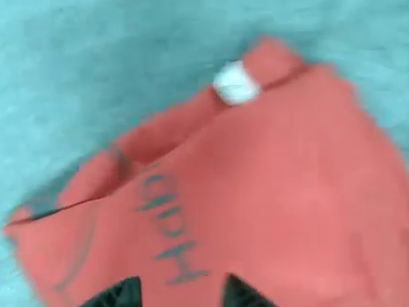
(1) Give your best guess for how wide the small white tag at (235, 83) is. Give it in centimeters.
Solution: roughly 1.3 cm
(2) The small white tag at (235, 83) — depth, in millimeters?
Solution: roughly 163 mm
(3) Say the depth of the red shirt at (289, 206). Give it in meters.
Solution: roughly 0.175 m
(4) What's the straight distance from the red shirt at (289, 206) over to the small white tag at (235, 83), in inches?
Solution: roughly 2.1 in
